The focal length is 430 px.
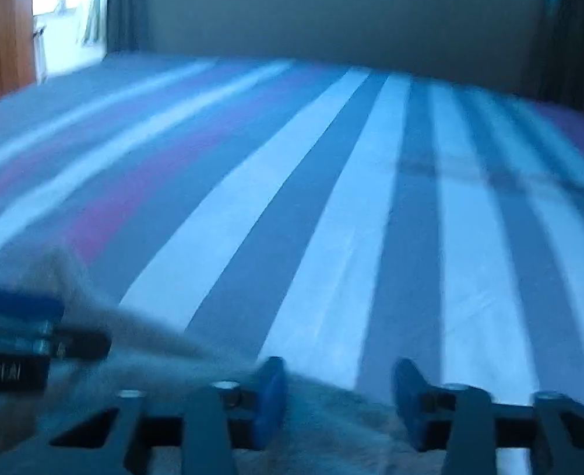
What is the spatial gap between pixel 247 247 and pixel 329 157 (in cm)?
20.1

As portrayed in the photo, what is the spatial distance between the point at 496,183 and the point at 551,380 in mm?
288

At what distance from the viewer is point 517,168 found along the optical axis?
49.6cm

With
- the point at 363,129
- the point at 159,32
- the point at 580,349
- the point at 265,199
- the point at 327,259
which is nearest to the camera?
the point at 580,349

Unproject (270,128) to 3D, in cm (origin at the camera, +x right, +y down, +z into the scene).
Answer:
(-3.0, -14.2, 55.7)

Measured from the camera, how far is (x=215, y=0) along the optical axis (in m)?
1.695

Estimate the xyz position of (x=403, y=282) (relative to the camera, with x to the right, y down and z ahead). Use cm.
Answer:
(7.3, 2.9, 28.1)

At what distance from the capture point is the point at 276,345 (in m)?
0.228

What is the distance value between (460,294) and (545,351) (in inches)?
2.72

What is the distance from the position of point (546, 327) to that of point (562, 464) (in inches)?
8.80

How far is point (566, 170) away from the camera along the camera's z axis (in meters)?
0.517

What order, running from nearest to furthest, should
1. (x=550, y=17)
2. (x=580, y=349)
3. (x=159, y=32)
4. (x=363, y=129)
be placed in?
1. (x=580, y=349)
2. (x=363, y=129)
3. (x=550, y=17)
4. (x=159, y=32)

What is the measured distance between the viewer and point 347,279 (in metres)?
0.282

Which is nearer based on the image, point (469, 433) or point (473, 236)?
point (469, 433)

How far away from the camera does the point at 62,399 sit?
150 millimetres

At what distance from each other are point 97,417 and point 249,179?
34.3 centimetres

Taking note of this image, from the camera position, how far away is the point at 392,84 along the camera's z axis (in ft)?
2.975

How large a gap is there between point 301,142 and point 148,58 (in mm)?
880

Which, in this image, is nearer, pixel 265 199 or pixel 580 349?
pixel 580 349

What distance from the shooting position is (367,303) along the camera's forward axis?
0.261 metres

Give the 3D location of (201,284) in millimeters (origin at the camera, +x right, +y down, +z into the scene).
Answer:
(-58, 29, 272)

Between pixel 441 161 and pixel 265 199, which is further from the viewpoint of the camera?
pixel 441 161

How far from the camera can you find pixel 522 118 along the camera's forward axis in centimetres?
77.9
